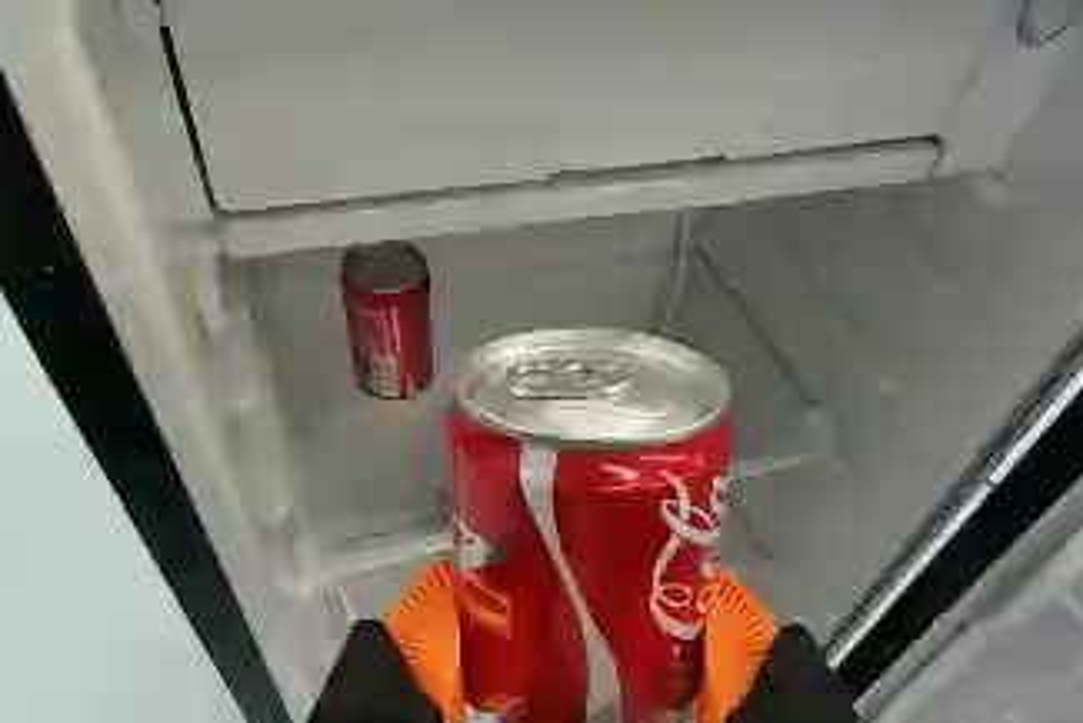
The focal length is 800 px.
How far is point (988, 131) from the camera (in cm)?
39.3
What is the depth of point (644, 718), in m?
0.171
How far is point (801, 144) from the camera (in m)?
0.358
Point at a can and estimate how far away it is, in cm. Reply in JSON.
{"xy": [584, 434], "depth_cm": 14.5}
